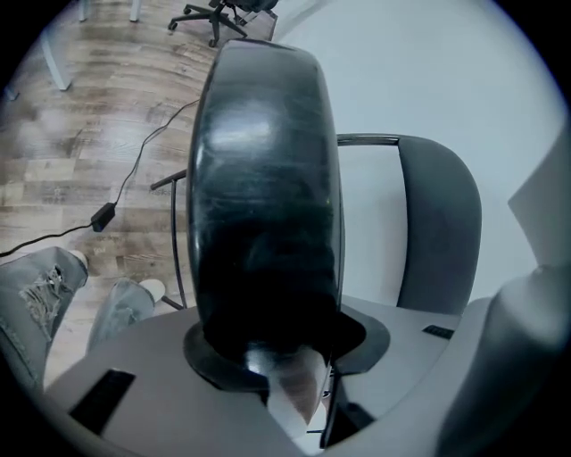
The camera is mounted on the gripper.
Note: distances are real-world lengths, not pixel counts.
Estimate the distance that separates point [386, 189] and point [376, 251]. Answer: ~19 centimeters
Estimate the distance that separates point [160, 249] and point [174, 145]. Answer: ~51 centimeters
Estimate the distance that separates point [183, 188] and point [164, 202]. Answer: ~11 centimeters
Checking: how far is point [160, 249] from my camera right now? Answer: ~49 centimeters
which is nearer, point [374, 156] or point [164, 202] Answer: Point [374, 156]
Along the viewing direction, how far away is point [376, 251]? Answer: ~37 centimeters
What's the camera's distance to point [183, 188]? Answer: ~55 centimeters
